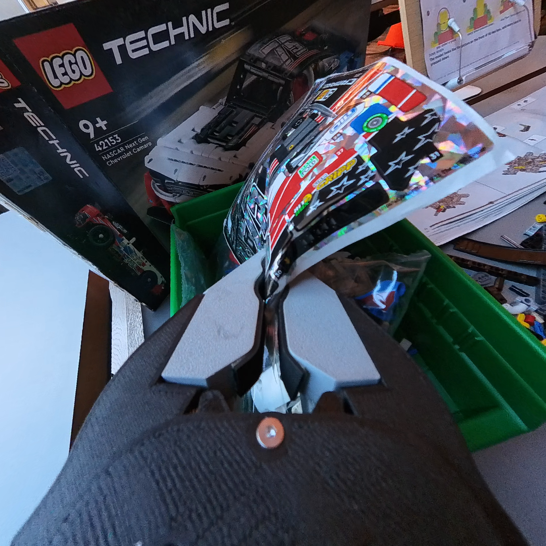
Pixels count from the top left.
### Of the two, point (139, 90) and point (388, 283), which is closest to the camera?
point (388, 283)

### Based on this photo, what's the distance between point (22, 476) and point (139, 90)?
roughly 30.3 cm

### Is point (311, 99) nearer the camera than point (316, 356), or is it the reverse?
point (316, 356)

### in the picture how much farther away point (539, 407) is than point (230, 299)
roughly 4.1 cm

